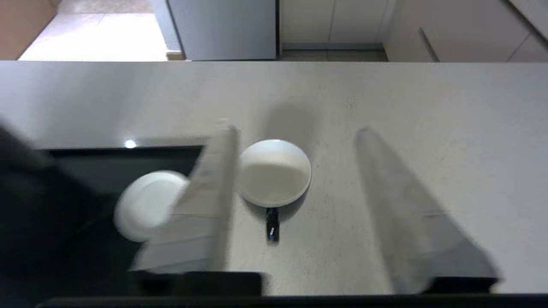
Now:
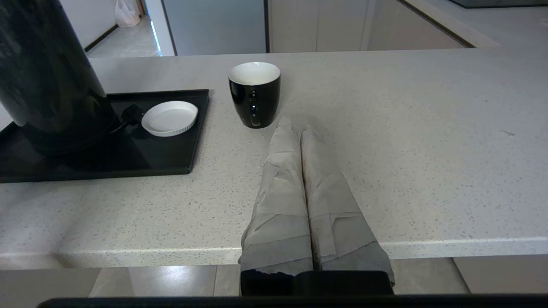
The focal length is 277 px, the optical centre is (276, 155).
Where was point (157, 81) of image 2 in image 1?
[139, 116]
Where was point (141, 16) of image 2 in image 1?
out of view
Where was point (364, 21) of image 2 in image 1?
out of view
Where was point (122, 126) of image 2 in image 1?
[93, 216]
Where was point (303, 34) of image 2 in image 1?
out of view
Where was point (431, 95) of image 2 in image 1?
[505, 160]
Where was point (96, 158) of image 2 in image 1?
[60, 281]
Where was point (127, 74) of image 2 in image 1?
[100, 98]
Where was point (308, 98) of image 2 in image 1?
[340, 161]
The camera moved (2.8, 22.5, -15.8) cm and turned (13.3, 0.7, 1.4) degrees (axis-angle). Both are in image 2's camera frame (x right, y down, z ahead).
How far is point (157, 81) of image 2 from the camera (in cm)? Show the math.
Same point in image 1: (139, 116)
Lens distortion: small
Without the rotation = (139, 116) rotated by (-13.3, -0.7, -1.4) degrees = (135, 184)
Parallax in y = 184 - 81 = 103 px
Pixels from centre = 184 - 155 = 29 px
Depth = (focal length * move down - pixels from centre * move ahead) / parallax = (277 * 22.5 - 29 * (-15.8)) / 103 = (6232.5 - (-458.2)) / 103 = 6690.7 / 103 = 65.0 cm
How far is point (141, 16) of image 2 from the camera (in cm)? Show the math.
Same point in image 1: out of view, so can't triangulate
Depth ~ 394.3 cm
